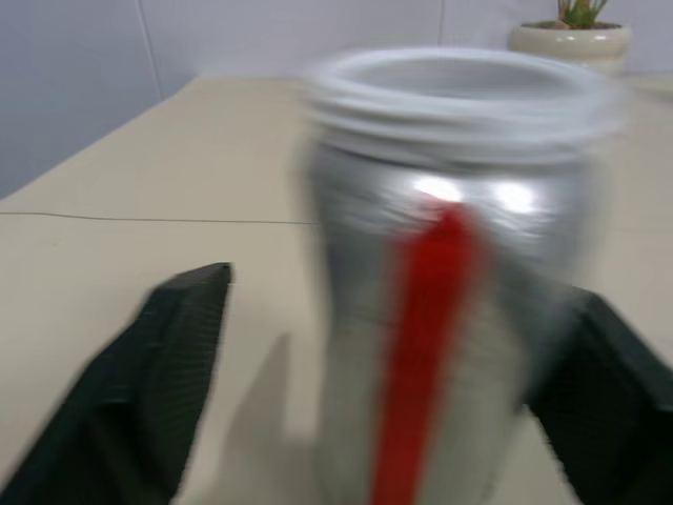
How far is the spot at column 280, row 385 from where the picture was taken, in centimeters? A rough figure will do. The camera is 12cm from the spot at column 280, row 385.
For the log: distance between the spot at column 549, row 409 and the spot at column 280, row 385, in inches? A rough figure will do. Straight line: 3in.
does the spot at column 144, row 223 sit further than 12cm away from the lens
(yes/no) yes
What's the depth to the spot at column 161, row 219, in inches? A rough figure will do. Approximately 9in.
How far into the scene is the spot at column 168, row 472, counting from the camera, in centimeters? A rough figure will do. Approximately 7cm.
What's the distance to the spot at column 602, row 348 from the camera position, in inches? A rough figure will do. The camera is 3in from the spot at column 602, row 348.
